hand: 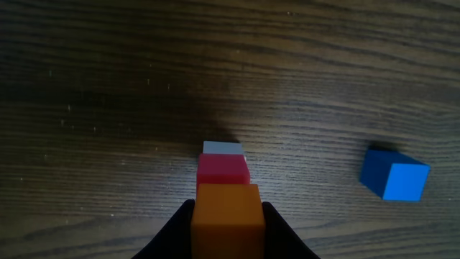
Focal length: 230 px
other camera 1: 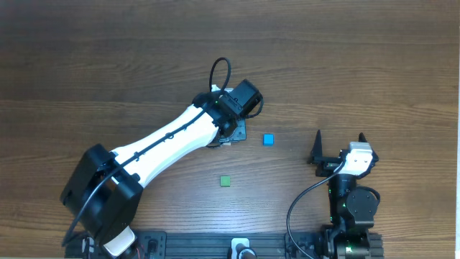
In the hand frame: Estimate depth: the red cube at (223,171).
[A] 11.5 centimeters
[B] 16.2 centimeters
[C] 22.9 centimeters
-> [A] 11.5 centimeters
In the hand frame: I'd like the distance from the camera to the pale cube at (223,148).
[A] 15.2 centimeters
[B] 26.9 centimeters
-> [A] 15.2 centimeters
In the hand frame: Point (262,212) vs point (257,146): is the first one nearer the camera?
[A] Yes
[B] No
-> [A] Yes
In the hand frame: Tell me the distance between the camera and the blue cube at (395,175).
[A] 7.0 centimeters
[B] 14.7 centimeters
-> [B] 14.7 centimeters
